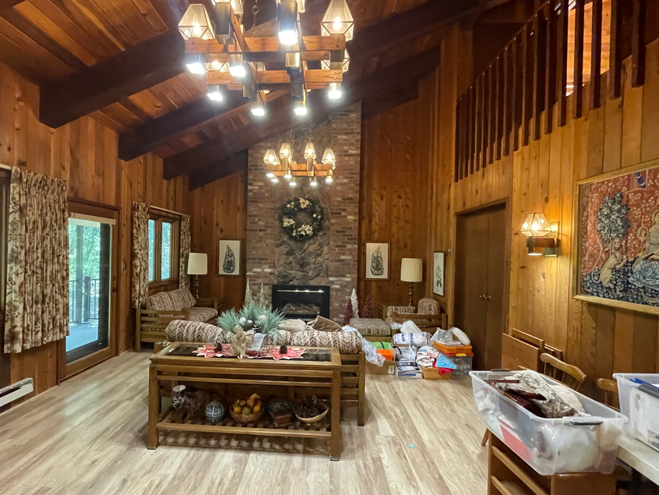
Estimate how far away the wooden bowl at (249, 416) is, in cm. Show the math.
Edges: (229, 413), (263, 413)
Real span ≈ 25.9 cm
Span in pixels = 263 − 229 = 34 px
Focal length ≈ 350 px
Distance from the camera = focal length × real span / span in pixels = 350 × 25.9 / 34 = 266.6 cm
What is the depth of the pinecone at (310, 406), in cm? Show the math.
Edges: (295, 412), (318, 403)
Real span ≈ 19.6 cm
Span in pixels = √((318 − 295)² + (412 − 403)²) = 25 px
Distance from the camera = focal length × real span / span in pixels = 350 × 19.6 / 25 = 274.4 cm
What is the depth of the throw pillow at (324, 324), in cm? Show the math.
Edges: (308, 322), (341, 329)
Real span ≈ 34.1 cm
Span in pixels = √((341 − 308)² + (329 − 322)²) = 34 px
Distance from the camera = focal length × real span / span in pixels = 350 × 34.1 / 34 = 351.0 cm
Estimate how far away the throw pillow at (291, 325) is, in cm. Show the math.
Edges: (278, 326), (308, 326)
Real span ≈ 27.8 cm
Span in pixels = 308 − 278 = 30 px
Distance from the camera = focal length × real span / span in pixels = 350 × 27.8 / 30 = 324.3 cm
